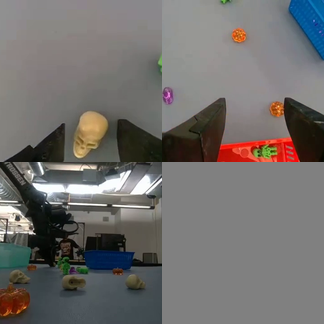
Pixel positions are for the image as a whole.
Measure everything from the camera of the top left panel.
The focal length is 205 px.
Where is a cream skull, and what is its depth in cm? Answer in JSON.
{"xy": [90, 133], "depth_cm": 9.8}
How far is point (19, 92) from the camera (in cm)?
11.0
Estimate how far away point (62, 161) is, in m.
0.092
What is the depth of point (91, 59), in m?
0.104
